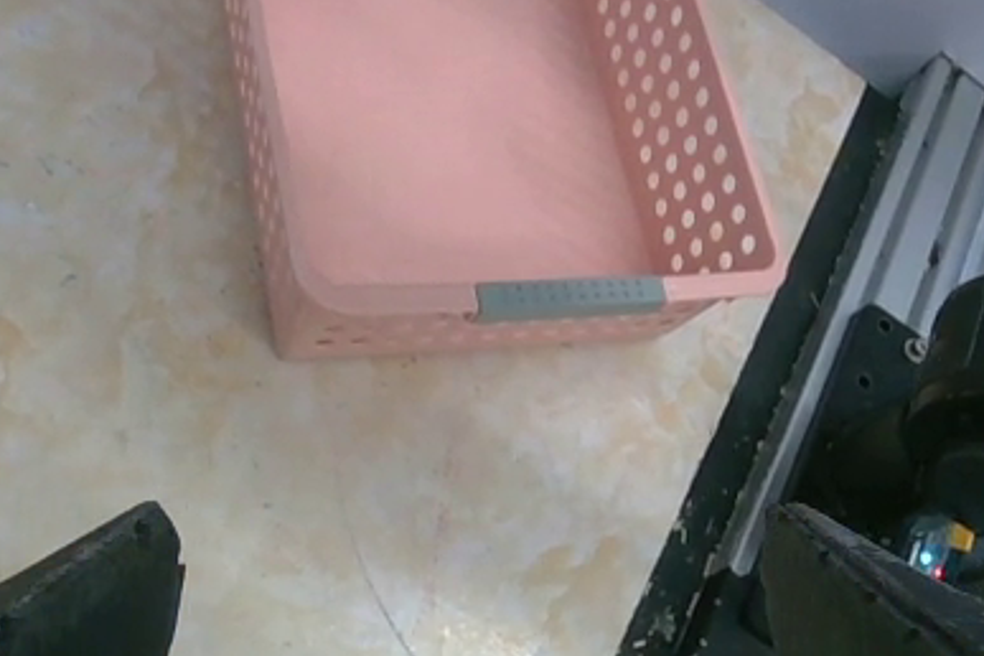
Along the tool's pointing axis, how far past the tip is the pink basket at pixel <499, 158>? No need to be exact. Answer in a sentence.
Only counting the approach direction, the pink basket at pixel <499, 158> is forward of the fingertip plane by 32 cm.

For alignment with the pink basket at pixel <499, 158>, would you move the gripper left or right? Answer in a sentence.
To grasp the pink basket at pixel <499, 158>, the jaws have to slide right.

